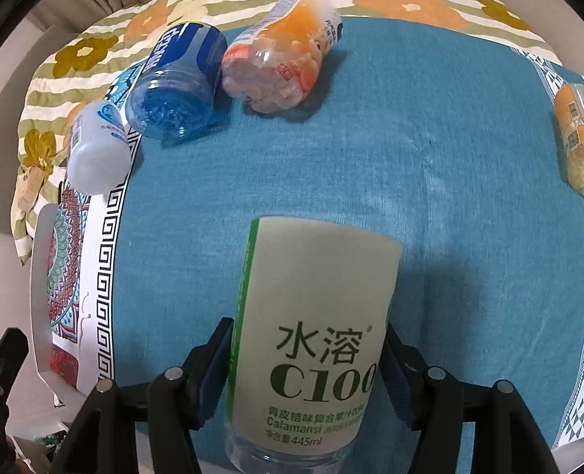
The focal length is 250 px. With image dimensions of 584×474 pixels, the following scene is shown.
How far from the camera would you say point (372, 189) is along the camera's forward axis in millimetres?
137

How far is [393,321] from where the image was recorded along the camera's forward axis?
0.121 m

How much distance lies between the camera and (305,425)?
2.63 inches

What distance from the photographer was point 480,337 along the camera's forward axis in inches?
4.22

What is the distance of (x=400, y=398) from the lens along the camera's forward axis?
2.65 inches

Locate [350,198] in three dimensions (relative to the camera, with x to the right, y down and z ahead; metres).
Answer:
(0.032, -0.022, 0.139)

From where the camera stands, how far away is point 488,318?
0.108 metres

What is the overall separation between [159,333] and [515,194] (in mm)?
259

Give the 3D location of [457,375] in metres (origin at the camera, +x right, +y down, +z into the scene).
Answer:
(0.094, 0.077, 0.106)

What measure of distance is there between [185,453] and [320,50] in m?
0.195

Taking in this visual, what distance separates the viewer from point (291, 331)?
7.2 centimetres

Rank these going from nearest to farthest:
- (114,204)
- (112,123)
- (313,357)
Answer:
(313,357) < (112,123) < (114,204)

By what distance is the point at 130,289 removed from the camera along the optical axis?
162 millimetres

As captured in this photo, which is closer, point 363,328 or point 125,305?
point 363,328

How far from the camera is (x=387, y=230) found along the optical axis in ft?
0.429

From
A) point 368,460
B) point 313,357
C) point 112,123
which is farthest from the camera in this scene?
point 112,123

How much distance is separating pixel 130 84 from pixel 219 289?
10.99 inches

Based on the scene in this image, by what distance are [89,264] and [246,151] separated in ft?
0.588

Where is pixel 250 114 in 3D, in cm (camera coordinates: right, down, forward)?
(-3.0, -8.8, 16.5)

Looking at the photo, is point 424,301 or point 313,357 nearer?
point 313,357

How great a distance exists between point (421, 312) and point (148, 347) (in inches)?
7.13

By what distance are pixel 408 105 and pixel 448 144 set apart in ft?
0.124

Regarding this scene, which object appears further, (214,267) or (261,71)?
(214,267)
